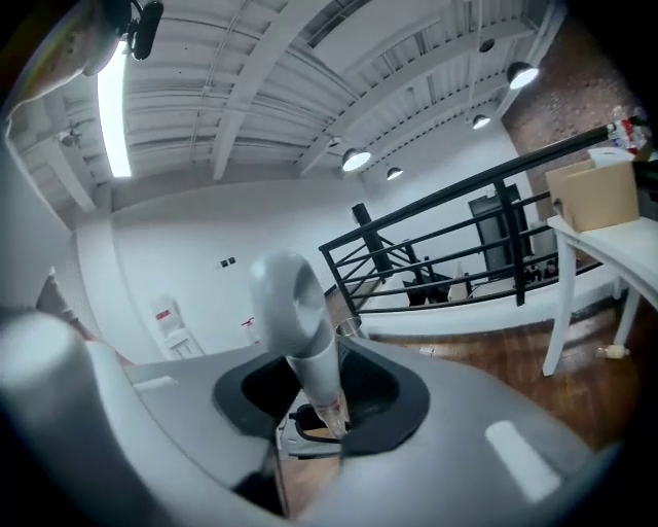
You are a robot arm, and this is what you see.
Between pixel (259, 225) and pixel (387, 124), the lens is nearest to pixel (259, 225).
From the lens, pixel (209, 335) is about 1.7 m away.
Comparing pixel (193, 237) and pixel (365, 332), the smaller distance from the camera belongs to pixel (365, 332).
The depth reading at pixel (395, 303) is 2.1 m.
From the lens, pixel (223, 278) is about 2.0 m away.
